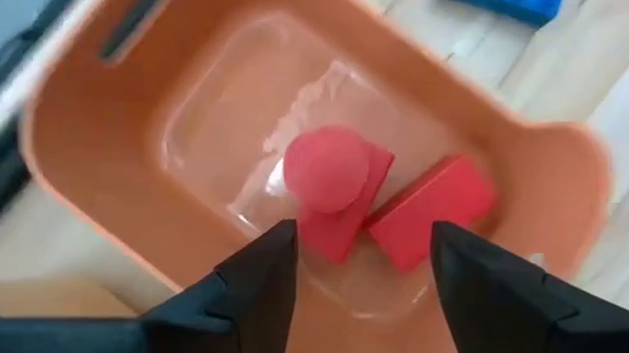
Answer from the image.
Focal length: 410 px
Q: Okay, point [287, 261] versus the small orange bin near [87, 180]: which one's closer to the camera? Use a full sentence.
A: Of point [287, 261] and the small orange bin near [87, 180], the shallower in depth is point [287, 261].
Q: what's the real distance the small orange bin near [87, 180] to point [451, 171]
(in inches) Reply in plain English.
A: Straight-line distance, the small orange bin near [87, 180] to point [451, 171]: 6.4 in.
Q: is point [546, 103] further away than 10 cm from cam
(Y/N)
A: Y
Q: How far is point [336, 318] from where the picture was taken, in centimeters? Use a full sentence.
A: In this image, the depth of point [336, 318] is roughly 21.1 cm.
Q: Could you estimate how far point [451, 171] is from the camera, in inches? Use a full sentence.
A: Point [451, 171] sits 7.8 in from the camera.
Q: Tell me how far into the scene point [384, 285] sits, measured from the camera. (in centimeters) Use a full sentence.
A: The estimated depth of point [384, 285] from the camera is 22.6 cm.
